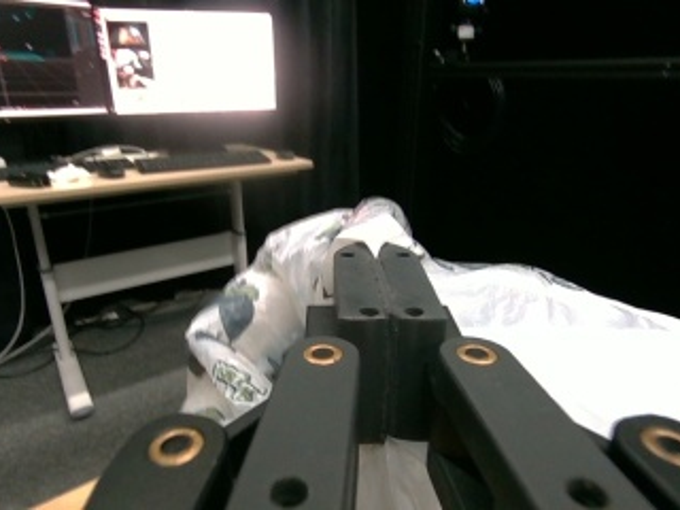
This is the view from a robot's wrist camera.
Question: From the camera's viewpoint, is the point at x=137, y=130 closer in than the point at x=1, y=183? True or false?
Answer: false

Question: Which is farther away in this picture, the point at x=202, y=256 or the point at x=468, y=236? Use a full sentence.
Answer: Seen from the camera, of the point at x=202, y=256 and the point at x=468, y=236 the further one is the point at x=202, y=256.

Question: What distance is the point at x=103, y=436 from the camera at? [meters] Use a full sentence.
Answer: Along the camera's viewing axis, the point at x=103, y=436 is 1.36 m out.

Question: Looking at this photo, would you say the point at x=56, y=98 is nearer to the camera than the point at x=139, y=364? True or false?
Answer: true

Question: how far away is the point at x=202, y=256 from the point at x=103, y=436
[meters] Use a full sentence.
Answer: The point at x=103, y=436 and the point at x=202, y=256 are 0.79 m apart.

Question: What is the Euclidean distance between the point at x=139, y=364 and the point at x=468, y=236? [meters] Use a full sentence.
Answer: Measured in 3D, the distance from the point at x=139, y=364 to the point at x=468, y=236 is 1.27 m.

